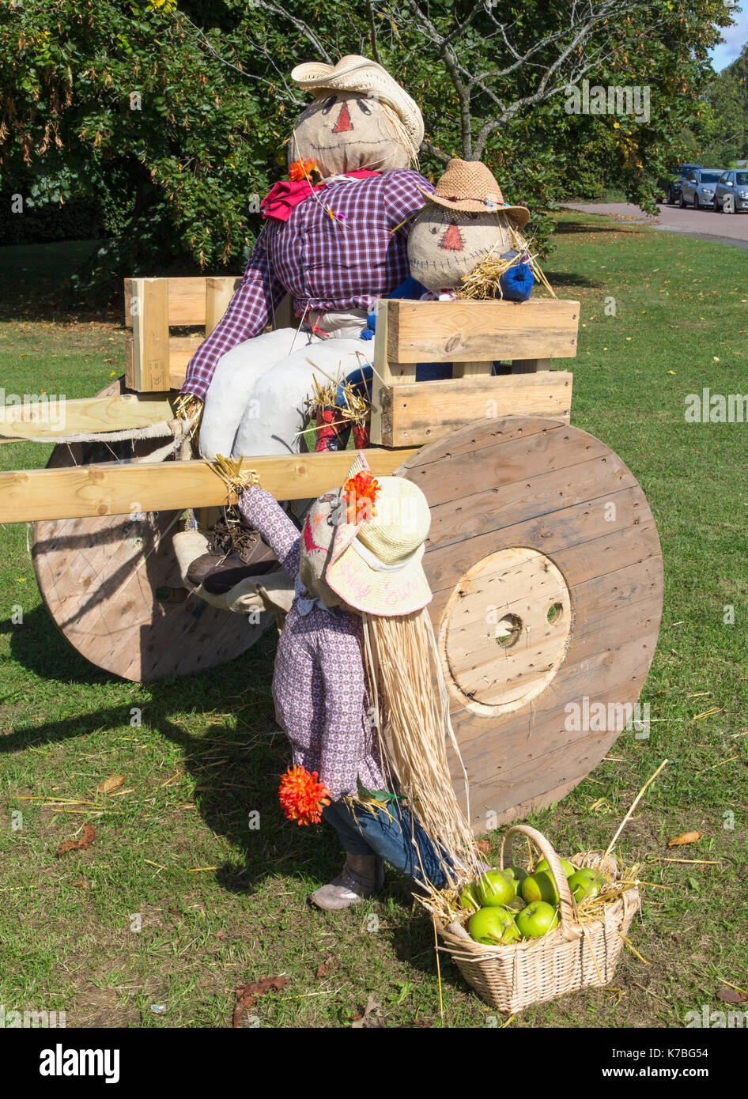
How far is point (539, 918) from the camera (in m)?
2.598
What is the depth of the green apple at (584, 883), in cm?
272.9
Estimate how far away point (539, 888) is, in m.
2.732
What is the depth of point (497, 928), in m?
2.604
